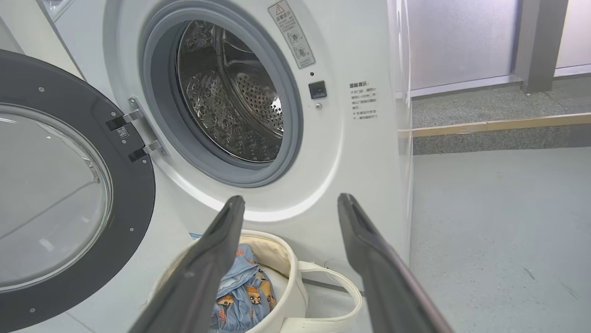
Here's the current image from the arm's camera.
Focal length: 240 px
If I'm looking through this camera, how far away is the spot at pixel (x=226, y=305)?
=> Approximately 15.9 in.
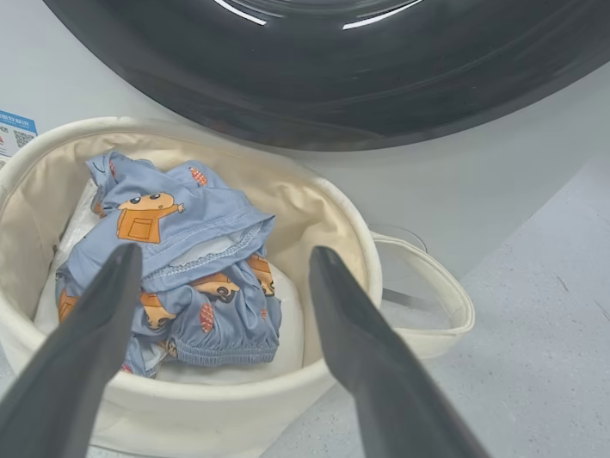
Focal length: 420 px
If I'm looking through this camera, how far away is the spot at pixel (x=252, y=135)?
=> Approximately 14.2 in.
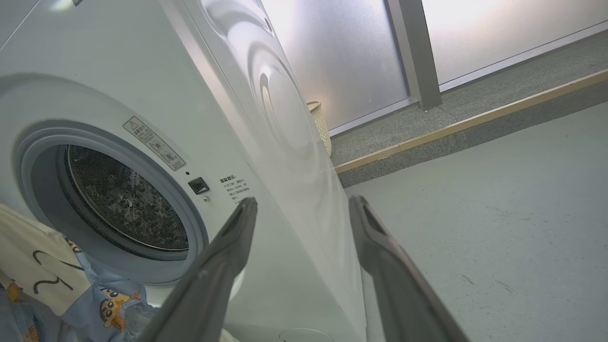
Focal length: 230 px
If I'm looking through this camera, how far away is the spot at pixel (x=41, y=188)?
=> Approximately 15.0 in.
